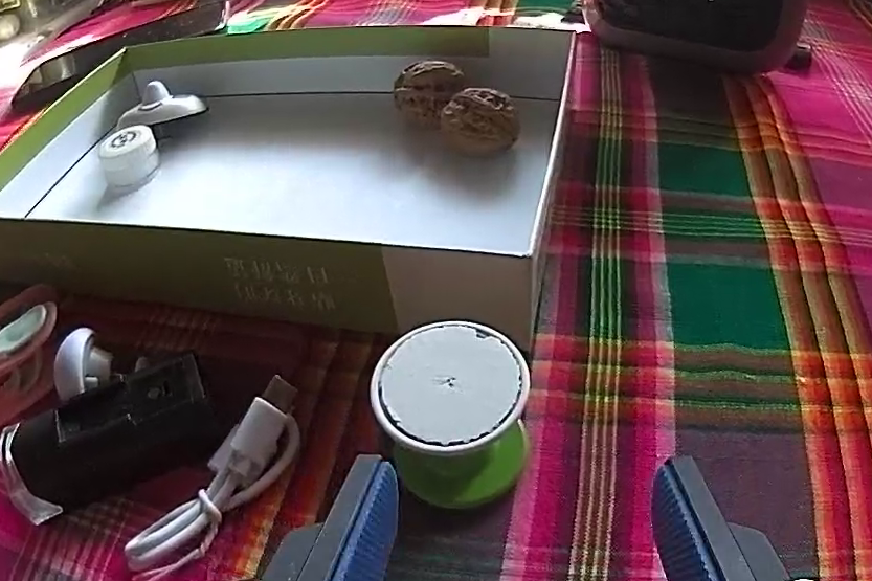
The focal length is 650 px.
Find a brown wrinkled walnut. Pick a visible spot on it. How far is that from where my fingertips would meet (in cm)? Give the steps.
Where the fingertips would meet: pixel (524, 487), depth ≈ 12.9 cm
Brown wrinkled walnut: pixel (479, 119), depth ≈ 22.8 cm
Forward = object depth - fingertip depth = 22.8 - 12.9 = 9.9 cm
Right of the fingertips ≈ -1.5 cm
Down from the fingertips ≈ -10.5 cm
Straight-line distance = √(forward² + right² + down²) = √(9.9² + (-1.5)² + (-10.5)²) = 14.5 cm
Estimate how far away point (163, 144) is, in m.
0.262
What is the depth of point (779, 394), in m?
0.168
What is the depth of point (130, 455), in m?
0.138
